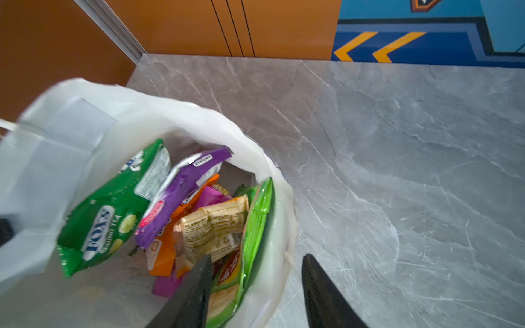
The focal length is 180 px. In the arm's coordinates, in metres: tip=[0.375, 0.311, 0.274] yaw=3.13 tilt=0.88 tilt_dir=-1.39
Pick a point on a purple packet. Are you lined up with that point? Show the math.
Purple packet: pixel (199, 166)
Where the gripper would land if lowered vertically: (272, 254)
Gap right in the picture ≈ -0.087 m
Gap up in the picture ≈ 0.087 m
Picture right, in the arm's axes = (cos(yaw), sin(yaw)) = (cos(3.13), sin(3.13)) = (-1.000, 0.012)
Picture up, in the arm's axes = (-sin(yaw), cos(yaw)) = (-0.012, -1.000)
Move = gap right · picture right + gap up · picture up = -0.087 · (-1.000, 0.012) + 0.087 · (-0.012, -1.000) = (0.086, -0.088) m
Target = tip + move = (0.375, 0.311) + (0.086, -0.088) = (0.461, 0.223) m
Distance to move = √(0.086² + (-0.088)²) = 0.123 m
Lined up (within 0.02 m)? 0.123 ≥ 0.02, so no
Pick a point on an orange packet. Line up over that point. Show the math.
Orange packet: pixel (161, 254)
Where the gripper would land if lowered vertically: (272, 254)
Gap right in the picture ≈ -0.131 m
Gap up in the picture ≈ -0.004 m
Picture right, in the arm's axes = (cos(yaw), sin(yaw)) = (cos(3.13), sin(3.13)) = (-1.000, 0.012)
Picture up, in the arm's axes = (-sin(yaw), cos(yaw)) = (-0.012, -1.000)
Move = gap right · picture right + gap up · picture up = -0.131 · (-1.000, 0.012) + (-0.004) · (-0.012, -1.000) = (0.131, 0.002) m
Target = tip + move = (0.375, 0.311) + (0.131, 0.002) = (0.506, 0.313) m
Distance to move = √(0.131² + 0.002²) = 0.131 m
Lined up before the move (within 0.02 m)? 0.131 ≥ 0.02, so no
